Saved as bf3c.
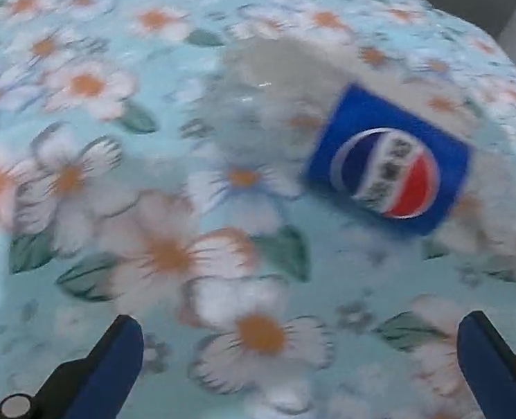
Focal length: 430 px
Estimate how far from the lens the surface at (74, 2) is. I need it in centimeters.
31.1

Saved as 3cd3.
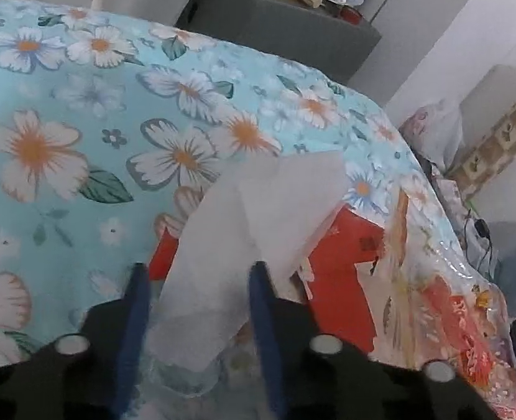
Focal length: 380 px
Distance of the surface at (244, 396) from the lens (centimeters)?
17.5

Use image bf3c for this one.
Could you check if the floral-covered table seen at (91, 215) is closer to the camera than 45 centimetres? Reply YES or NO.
YES.

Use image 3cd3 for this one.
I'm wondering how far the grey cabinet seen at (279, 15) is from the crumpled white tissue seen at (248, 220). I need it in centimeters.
85.6

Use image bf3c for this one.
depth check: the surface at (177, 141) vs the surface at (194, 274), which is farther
surface at (177, 141)

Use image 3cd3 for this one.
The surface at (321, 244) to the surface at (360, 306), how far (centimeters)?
3.2

